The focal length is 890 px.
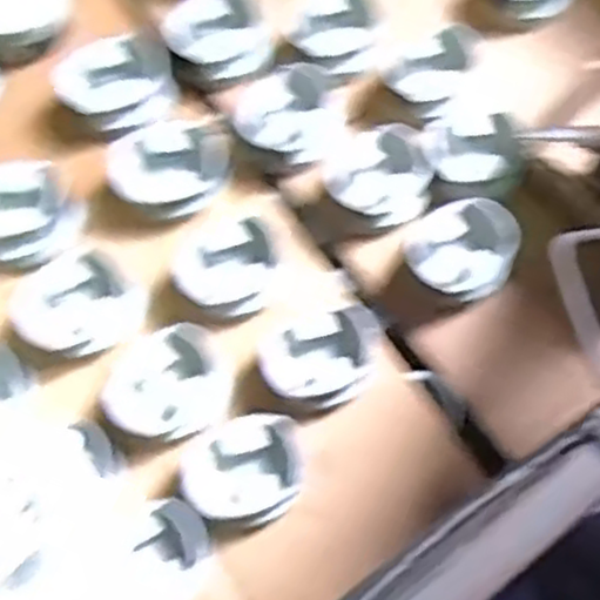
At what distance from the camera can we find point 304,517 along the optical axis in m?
0.672

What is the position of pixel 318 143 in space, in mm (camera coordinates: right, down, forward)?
(15, -128, 722)

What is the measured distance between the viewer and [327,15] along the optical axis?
74.2 cm

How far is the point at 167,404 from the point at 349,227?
19.8cm

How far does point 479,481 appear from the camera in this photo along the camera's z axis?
2.247 ft

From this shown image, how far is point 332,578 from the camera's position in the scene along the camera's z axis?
0.665 m

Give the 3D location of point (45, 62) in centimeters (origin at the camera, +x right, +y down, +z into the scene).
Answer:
(-21.3, -20.0, 76.0)

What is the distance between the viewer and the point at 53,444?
654 millimetres

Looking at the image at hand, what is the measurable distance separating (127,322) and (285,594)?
0.754 ft

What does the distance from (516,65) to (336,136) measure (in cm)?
19.6

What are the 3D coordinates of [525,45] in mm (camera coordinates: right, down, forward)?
(203, -230, 770)

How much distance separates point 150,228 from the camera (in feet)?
2.385

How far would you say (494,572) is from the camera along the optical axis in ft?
1.069

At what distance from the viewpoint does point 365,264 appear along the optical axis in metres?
0.718

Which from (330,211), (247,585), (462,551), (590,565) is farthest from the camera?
(330,211)

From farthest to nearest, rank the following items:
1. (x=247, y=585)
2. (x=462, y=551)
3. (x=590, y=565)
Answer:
(x=247, y=585)
(x=590, y=565)
(x=462, y=551)

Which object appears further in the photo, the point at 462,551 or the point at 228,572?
the point at 228,572

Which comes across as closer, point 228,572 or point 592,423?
point 592,423

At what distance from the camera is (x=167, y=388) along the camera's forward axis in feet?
2.227

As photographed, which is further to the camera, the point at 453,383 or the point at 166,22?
the point at 166,22

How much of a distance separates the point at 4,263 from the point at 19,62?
7.06 inches

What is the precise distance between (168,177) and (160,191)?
0.014 m

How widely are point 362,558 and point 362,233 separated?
0.820 feet
